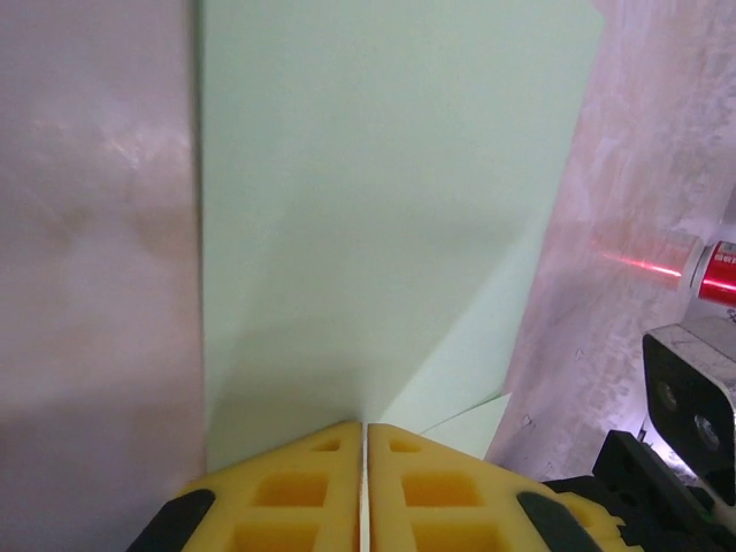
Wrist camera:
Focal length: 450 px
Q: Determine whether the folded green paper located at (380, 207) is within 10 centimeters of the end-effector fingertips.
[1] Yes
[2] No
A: [1] Yes
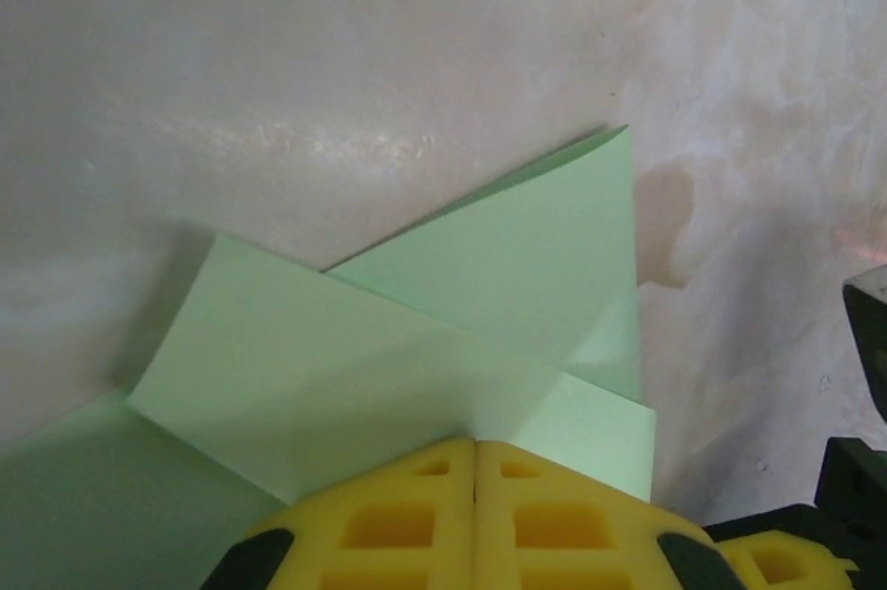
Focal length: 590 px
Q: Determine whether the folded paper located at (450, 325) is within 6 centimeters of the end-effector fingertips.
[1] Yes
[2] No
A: [1] Yes
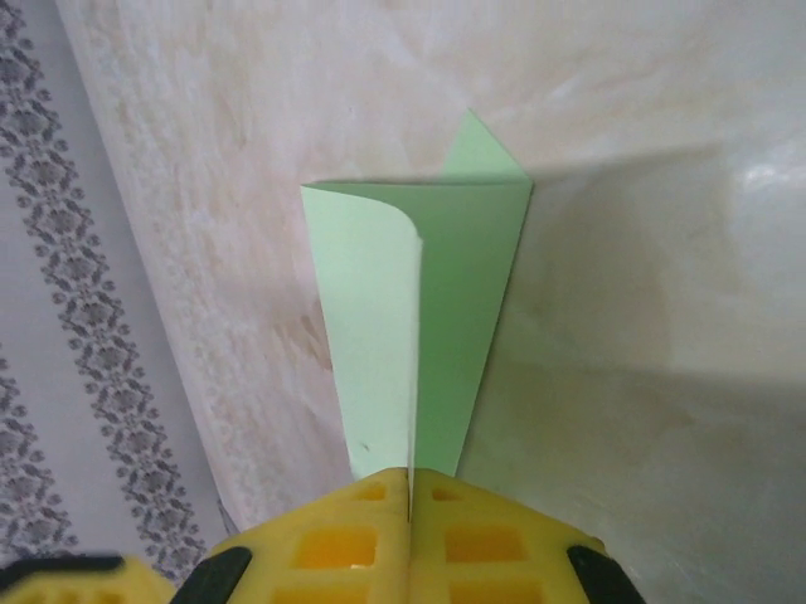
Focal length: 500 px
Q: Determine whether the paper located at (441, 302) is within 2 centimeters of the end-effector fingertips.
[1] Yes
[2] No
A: [2] No
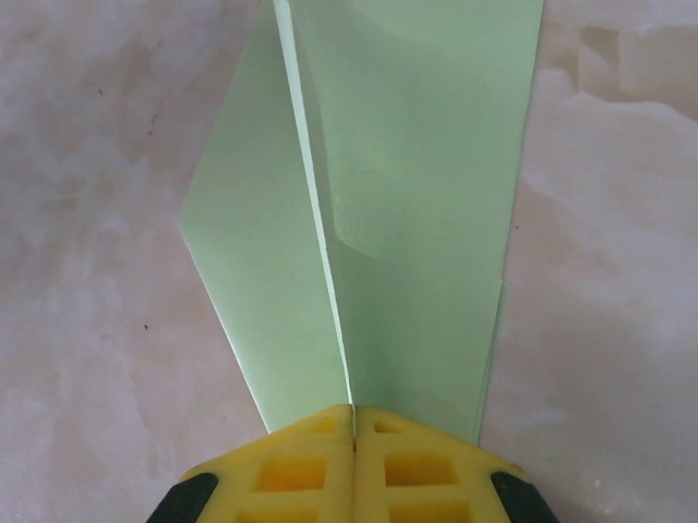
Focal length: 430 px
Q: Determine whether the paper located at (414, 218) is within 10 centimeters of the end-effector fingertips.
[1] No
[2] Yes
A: [2] Yes
